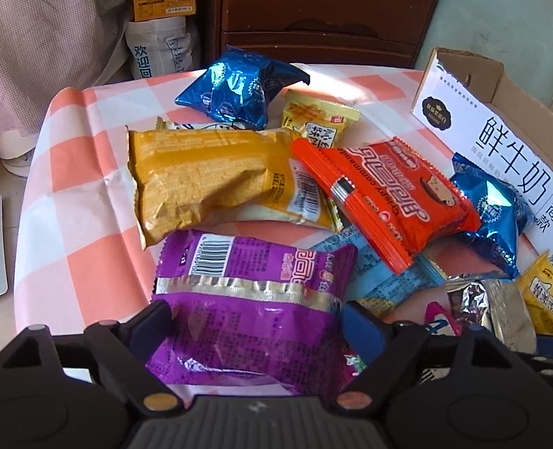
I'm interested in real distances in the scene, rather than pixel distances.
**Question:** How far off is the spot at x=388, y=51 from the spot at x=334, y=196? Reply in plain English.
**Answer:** The spot at x=334, y=196 and the spot at x=388, y=51 sit about 59.6 centimetres from each other.

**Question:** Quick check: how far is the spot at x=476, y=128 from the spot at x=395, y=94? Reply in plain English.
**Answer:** distance from the spot at x=476, y=128 to the spot at x=395, y=94 is roughly 12.3 centimetres

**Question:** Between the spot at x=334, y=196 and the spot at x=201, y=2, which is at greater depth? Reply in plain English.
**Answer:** Seen from the camera, of the spot at x=334, y=196 and the spot at x=201, y=2 the further one is the spot at x=201, y=2.

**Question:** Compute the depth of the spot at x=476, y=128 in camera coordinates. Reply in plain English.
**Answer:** The spot at x=476, y=128 sits 25.9 centimetres from the camera.

